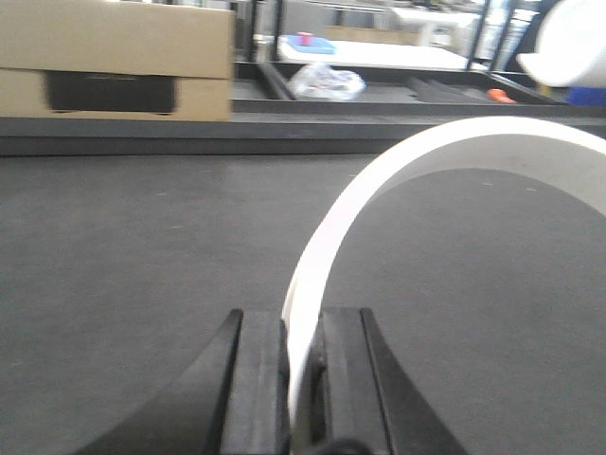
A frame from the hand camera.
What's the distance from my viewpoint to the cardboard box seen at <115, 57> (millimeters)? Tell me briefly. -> 922 mm from the camera.
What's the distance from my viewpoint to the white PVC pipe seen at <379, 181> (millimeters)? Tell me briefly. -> 189 mm from the camera.
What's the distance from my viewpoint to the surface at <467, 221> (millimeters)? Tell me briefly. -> 834 mm from the camera.
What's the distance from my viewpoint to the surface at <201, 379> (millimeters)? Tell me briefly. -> 88 mm from the camera.
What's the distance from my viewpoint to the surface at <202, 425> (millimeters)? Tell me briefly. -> 74 mm from the camera.
